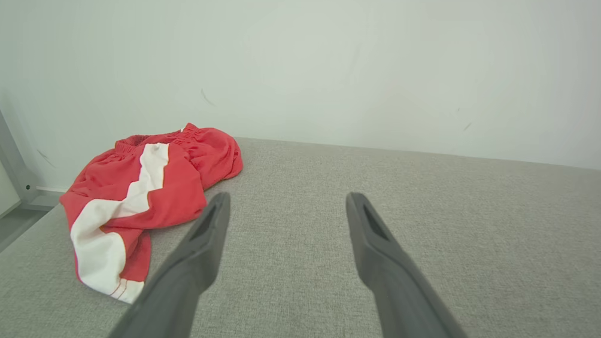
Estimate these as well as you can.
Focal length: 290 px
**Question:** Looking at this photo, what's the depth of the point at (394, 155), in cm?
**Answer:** 45.1 centimetres

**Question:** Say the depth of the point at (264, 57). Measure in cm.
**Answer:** 58.6 centimetres

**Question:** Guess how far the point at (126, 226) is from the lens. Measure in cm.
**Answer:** 24.3 centimetres

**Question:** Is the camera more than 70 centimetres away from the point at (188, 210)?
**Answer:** no

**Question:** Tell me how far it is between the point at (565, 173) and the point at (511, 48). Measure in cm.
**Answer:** 26.8 centimetres

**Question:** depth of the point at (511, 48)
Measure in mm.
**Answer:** 569 millimetres

